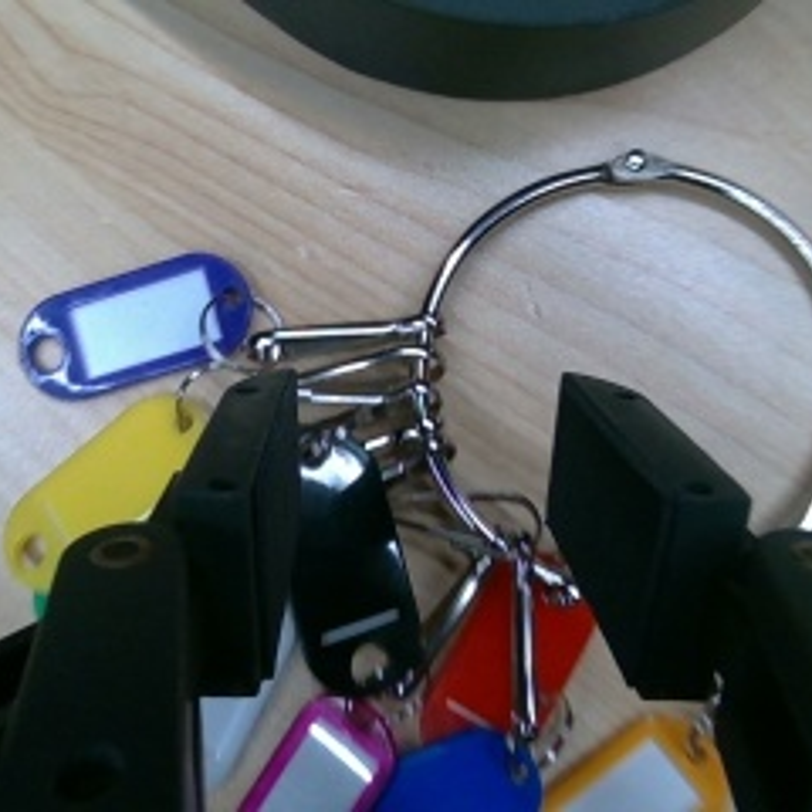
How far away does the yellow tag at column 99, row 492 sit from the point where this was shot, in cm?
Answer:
14.0 centimeters
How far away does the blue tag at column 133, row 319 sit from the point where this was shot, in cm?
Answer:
14.2 centimeters
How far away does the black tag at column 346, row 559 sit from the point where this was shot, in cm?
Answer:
12.6 centimeters
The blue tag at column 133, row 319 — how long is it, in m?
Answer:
0.047 meters
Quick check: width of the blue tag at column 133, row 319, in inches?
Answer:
0.8 inches
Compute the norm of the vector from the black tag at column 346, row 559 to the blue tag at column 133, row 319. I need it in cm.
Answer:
6.2 centimeters
